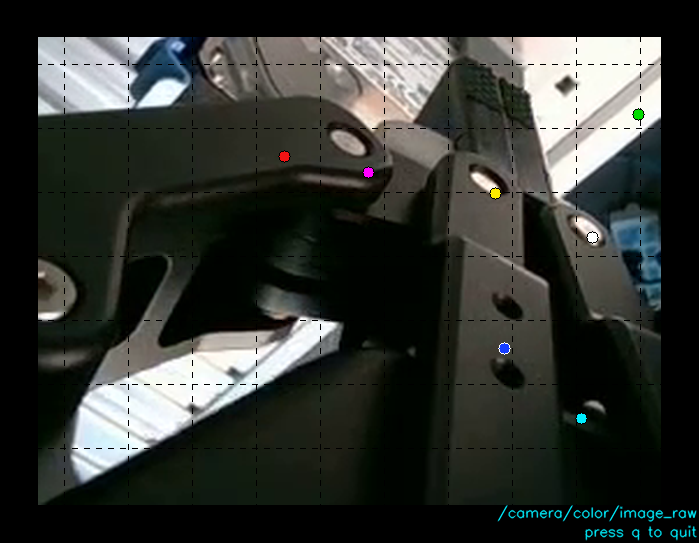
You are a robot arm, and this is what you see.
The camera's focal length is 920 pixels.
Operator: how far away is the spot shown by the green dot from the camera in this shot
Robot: Approximately 38.0 centimeters.
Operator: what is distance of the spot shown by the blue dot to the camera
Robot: Somewhere near 8.8 centimeters.
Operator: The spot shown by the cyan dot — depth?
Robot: 9.3 centimeters from the camera.
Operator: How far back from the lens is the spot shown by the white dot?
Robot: Looks like 12.1 centimeters.
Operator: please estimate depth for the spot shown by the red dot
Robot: It's about 10.4 centimeters away.
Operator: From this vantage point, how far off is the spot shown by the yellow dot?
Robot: The spot shown by the yellow dot sits about 12.0 centimeters away.
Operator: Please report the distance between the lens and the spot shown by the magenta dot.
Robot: The spot shown by the magenta dot sits about 10.9 centimeters away.
